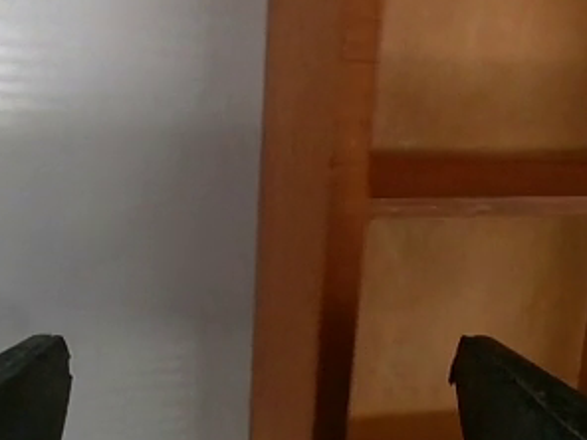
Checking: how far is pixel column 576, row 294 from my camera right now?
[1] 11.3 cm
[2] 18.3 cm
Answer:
2
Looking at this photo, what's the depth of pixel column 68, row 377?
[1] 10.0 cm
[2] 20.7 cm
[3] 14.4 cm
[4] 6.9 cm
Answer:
3
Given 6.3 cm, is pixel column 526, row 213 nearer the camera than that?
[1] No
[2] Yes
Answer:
1
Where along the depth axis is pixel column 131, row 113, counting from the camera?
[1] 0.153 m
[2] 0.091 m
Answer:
1
